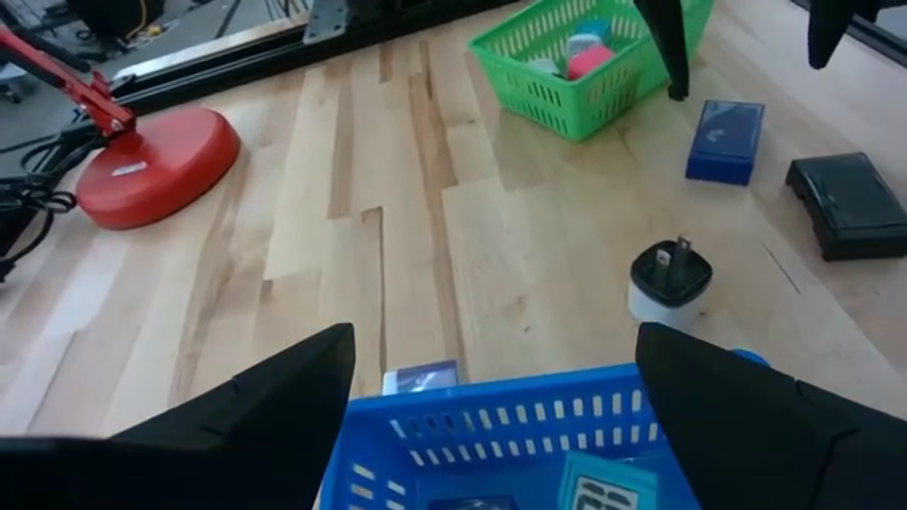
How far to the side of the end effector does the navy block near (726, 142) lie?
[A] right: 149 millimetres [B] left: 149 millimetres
A
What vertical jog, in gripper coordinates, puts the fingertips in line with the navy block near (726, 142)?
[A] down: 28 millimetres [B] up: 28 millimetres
B
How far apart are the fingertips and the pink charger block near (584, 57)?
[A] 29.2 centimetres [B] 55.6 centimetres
A
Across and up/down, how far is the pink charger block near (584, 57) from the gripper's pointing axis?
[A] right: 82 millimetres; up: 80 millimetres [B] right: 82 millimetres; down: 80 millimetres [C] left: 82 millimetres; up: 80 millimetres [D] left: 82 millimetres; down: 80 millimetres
A
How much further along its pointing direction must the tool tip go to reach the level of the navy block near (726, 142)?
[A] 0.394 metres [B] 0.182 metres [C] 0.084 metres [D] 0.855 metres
B
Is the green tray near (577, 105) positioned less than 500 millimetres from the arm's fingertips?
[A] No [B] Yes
B
